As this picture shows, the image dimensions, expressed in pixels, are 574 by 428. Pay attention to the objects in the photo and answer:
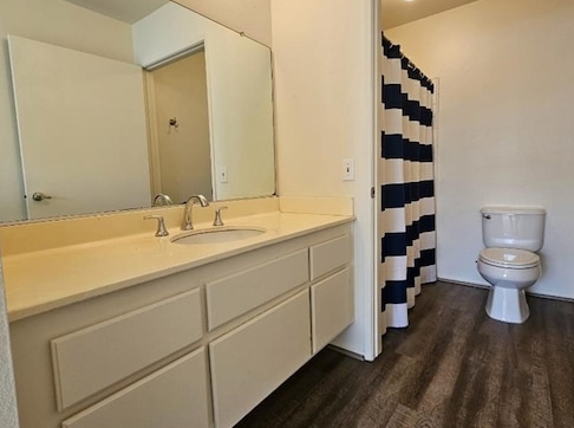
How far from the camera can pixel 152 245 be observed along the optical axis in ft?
3.86

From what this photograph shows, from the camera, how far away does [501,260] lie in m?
2.04

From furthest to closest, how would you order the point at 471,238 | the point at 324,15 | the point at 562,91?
the point at 471,238 → the point at 562,91 → the point at 324,15

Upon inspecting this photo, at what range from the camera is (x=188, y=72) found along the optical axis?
5.12 ft

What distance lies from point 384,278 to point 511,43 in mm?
2038

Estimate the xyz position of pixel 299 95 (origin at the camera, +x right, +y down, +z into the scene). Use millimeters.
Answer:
(72, -690, 1828)

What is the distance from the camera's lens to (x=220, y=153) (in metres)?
1.74

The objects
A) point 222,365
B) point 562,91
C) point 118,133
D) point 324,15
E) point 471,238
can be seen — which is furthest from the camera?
point 471,238

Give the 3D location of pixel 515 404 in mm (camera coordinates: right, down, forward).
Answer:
(981, 816, 1361)

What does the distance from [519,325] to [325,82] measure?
1.94 metres

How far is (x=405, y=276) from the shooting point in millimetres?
1996

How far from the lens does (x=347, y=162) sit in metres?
1.67

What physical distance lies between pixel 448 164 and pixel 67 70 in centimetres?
268

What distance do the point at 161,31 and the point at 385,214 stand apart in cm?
152

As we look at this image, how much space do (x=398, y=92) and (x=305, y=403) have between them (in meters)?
1.80

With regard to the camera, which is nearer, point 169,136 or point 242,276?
point 242,276

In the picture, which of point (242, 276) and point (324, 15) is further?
point (324, 15)

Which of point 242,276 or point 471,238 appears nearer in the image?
point 242,276

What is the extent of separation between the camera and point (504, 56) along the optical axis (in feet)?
7.80

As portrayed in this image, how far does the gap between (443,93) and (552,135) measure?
2.78ft

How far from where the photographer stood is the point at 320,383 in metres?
1.57

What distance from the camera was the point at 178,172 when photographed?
153 cm

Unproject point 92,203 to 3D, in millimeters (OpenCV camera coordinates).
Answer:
(-739, -40, 1224)
